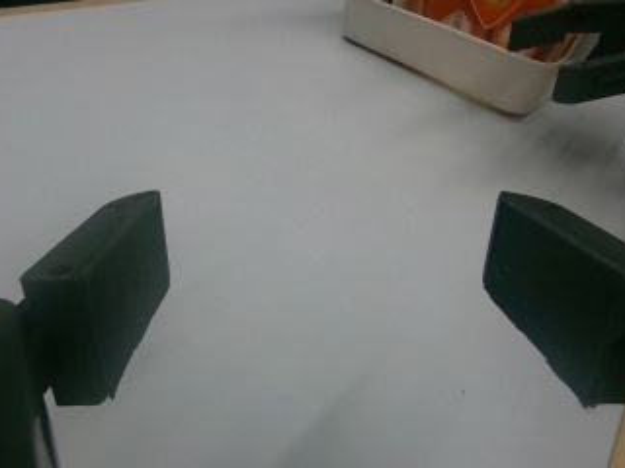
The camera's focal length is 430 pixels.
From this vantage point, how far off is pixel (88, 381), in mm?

72 millimeters.

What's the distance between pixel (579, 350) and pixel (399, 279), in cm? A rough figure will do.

14 centimeters.

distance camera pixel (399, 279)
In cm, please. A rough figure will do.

22 centimeters.

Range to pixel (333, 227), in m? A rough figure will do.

0.24 meters.

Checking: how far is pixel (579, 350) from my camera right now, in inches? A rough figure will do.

3 inches.

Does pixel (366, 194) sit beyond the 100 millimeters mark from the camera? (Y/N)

Y.

